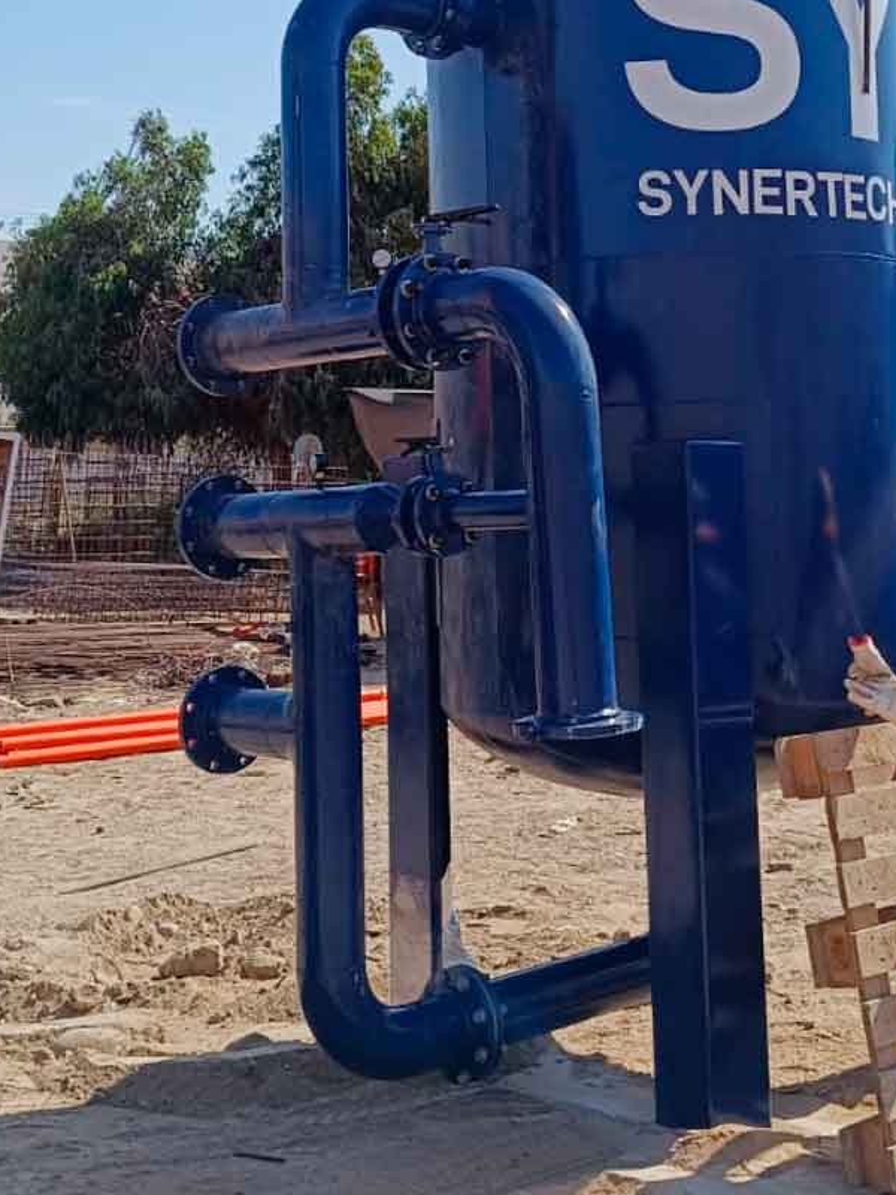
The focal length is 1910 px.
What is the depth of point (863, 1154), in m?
4.46
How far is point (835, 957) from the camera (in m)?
4.64
